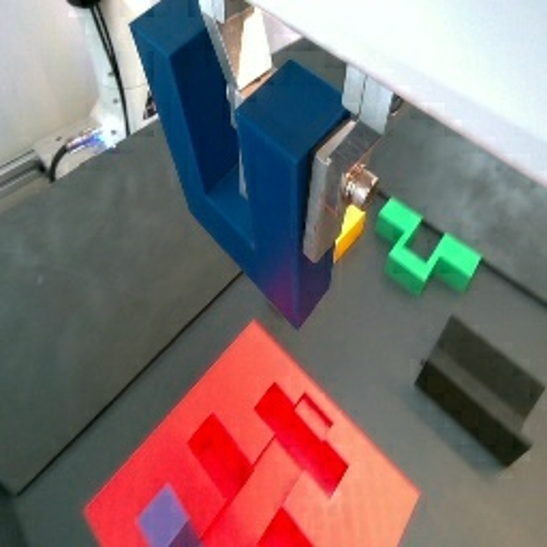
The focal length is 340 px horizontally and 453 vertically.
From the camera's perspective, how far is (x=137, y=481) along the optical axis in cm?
32.6

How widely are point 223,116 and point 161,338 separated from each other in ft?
1.082

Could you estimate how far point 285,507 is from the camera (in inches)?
12.52

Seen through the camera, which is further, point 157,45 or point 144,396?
point 144,396

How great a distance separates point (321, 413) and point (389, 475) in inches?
3.19

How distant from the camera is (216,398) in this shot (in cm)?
37.1

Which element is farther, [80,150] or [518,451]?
[80,150]

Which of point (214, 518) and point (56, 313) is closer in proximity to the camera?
point (214, 518)

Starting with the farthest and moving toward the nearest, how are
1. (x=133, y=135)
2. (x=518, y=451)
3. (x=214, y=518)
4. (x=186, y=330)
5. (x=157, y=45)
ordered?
(x=186, y=330) → (x=133, y=135) → (x=518, y=451) → (x=214, y=518) → (x=157, y=45)

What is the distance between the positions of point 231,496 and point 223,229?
9.65 inches

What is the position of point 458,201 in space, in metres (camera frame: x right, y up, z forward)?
(0.330, 0.096, 0.573)

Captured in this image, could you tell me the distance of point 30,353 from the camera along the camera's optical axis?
1.220 ft

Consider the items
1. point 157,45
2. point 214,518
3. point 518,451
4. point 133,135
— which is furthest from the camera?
point 133,135

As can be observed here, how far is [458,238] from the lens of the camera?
572mm

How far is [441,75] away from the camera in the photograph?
6.7 cm

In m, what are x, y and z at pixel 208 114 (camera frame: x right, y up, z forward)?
(-0.030, 0.061, 0.168)

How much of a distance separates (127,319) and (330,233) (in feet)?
1.199

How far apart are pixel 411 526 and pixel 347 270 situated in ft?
0.928

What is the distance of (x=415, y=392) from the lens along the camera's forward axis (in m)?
0.437

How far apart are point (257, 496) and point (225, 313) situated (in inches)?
8.46

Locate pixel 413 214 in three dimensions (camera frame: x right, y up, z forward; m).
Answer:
(0.250, 0.079, 0.570)

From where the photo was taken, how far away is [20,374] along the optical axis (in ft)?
1.198

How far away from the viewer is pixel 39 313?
37.8 cm
